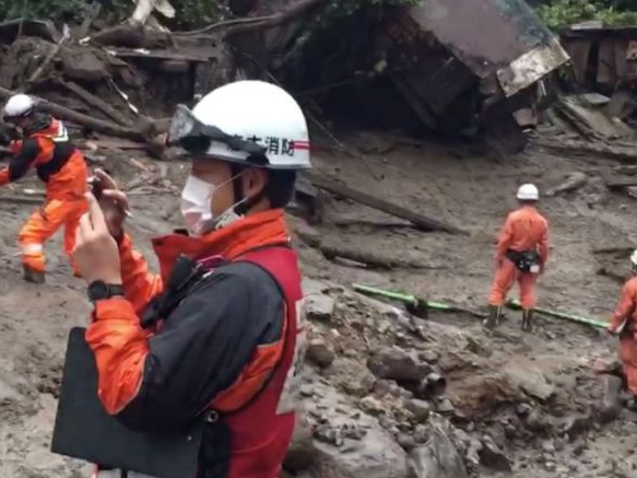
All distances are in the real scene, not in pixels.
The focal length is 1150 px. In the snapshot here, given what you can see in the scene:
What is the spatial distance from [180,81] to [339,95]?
297 cm

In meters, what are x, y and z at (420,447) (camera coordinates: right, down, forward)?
(0.71, 1.47, 8.16)

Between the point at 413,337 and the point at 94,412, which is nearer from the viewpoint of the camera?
the point at 94,412

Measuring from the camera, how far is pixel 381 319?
10441 millimetres

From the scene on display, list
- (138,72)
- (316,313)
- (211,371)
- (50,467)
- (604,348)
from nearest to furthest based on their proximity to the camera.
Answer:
(211,371)
(50,467)
(316,313)
(604,348)
(138,72)

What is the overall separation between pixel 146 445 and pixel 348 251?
35.0ft

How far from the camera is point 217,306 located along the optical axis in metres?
2.89

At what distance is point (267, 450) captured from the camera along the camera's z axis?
319cm

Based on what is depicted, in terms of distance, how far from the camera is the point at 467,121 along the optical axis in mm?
17399

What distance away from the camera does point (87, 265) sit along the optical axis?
120 inches

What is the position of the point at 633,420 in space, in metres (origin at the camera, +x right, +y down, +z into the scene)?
(2.97, 1.71, 10.99)

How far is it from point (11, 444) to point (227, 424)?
13.9 ft

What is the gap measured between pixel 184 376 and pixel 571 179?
15140 millimetres

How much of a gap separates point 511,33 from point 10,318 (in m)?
8.99

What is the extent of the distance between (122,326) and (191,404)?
0.27m

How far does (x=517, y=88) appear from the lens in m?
15.2

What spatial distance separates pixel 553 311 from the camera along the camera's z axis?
43.1 ft

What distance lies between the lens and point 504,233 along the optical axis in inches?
487

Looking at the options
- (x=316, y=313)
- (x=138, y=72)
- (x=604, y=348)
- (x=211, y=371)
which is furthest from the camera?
(x=138, y=72)

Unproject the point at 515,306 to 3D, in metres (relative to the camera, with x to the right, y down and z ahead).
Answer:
(2.19, 0.75, 12.92)

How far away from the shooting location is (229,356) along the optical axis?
2.91 meters

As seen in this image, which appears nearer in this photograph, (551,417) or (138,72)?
(551,417)
